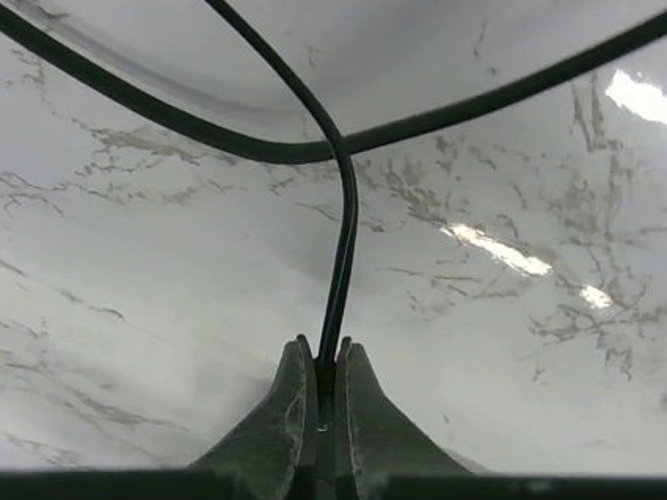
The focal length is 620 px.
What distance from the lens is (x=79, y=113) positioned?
14.9 centimetres

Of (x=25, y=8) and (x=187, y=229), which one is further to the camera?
(x=187, y=229)

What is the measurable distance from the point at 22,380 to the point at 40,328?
0.163 ft

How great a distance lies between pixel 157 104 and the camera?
0.446 feet

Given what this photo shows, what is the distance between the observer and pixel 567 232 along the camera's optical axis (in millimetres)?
131

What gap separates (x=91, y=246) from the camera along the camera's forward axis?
0.183 metres

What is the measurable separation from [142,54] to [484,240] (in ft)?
0.280

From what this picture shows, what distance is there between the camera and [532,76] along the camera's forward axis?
112 mm

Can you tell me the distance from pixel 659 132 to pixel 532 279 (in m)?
0.044

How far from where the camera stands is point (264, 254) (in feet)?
0.537

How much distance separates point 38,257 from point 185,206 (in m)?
0.067

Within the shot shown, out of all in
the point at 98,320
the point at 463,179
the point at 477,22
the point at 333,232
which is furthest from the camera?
the point at 98,320

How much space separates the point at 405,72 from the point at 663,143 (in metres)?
0.049

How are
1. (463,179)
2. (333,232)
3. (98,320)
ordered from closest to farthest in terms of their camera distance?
1. (463,179)
2. (333,232)
3. (98,320)

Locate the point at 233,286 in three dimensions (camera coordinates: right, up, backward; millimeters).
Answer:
(-29, -10, -176)

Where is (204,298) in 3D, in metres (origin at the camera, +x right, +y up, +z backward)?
(-0.039, -0.015, -0.184)

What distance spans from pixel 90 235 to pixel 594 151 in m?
0.137

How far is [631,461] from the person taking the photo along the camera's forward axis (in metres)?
0.178

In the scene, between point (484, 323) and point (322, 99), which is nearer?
point (322, 99)

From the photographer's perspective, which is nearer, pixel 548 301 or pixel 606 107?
pixel 606 107

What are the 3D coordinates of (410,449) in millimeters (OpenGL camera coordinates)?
(11, -27, -83)

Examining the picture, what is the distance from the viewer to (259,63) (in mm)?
125

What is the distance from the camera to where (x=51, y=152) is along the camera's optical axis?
0.528ft
